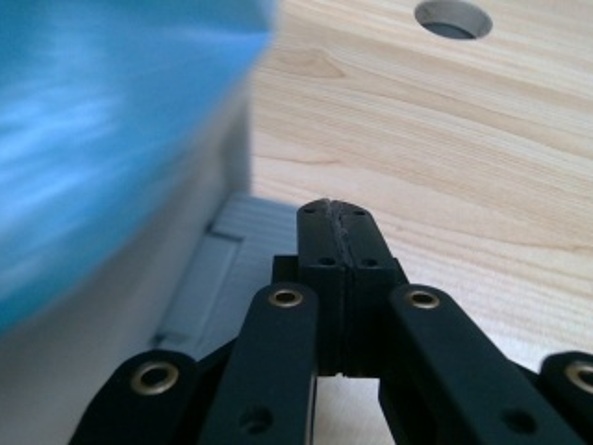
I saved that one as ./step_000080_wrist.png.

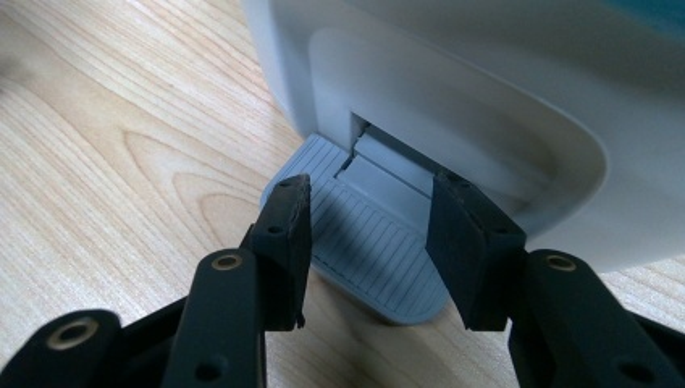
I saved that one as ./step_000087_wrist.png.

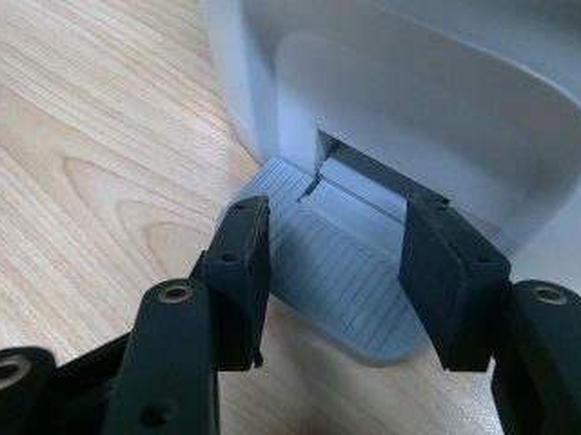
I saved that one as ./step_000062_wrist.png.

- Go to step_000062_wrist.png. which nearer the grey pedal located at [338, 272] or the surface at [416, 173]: the surface at [416, 173]
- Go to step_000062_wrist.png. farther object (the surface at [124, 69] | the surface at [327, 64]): the surface at [124, 69]
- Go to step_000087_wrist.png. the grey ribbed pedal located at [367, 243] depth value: 111 mm
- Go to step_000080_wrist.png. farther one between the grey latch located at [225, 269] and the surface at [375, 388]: the surface at [375, 388]
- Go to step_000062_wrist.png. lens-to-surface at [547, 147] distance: 64 mm
